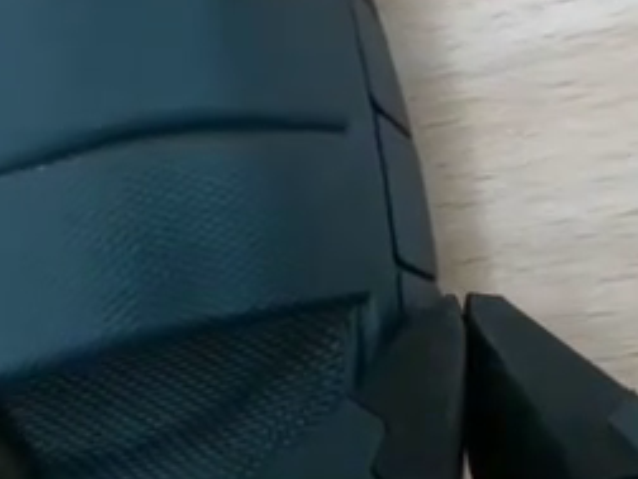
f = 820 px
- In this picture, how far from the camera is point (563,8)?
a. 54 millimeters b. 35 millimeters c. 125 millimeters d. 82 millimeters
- c
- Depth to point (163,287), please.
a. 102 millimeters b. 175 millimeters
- a
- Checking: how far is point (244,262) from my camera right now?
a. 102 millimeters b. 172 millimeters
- a
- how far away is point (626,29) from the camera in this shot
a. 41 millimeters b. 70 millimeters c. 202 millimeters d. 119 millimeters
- d
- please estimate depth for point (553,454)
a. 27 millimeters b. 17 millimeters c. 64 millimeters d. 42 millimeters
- c
